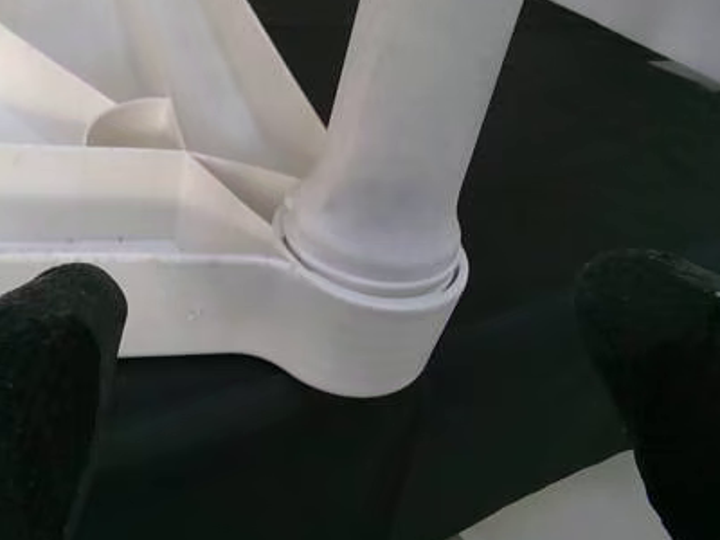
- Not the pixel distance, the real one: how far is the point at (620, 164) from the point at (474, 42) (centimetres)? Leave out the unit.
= 28.1
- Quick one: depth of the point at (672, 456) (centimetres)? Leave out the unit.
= 8.4
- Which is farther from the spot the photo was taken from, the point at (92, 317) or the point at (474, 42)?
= point at (474, 42)
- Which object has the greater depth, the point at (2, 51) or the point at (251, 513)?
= point at (2, 51)
